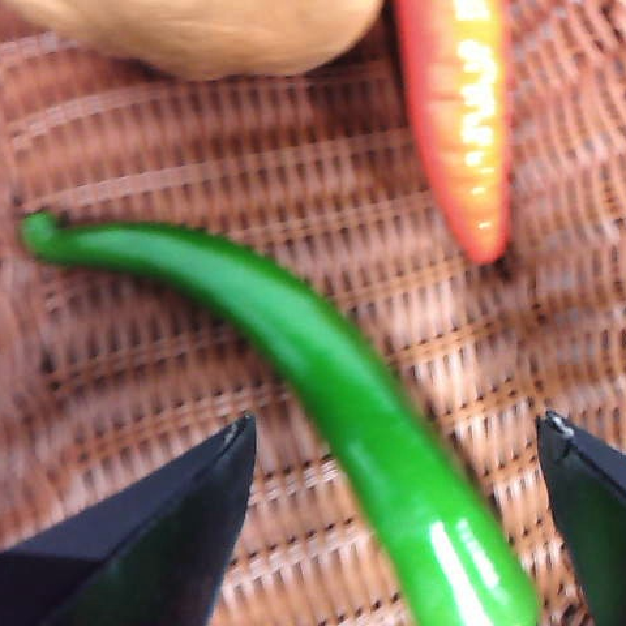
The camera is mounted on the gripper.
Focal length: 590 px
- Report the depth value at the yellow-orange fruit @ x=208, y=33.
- Its depth is about 13.9 cm.
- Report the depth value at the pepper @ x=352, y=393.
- Its depth is about 14.4 cm.
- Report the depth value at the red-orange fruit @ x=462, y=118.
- Its depth is about 15.7 cm.
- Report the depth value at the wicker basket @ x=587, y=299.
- Its depth is about 16.6 cm.
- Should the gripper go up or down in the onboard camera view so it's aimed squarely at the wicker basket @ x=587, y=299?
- Shift up, then it points at the wicker basket @ x=587, y=299.
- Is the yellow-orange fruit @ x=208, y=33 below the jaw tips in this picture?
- No.
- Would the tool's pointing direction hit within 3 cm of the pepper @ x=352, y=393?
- yes
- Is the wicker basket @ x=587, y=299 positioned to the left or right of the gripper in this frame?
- From what I can see, right.
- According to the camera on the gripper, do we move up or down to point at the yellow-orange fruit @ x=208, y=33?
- Direction: up.
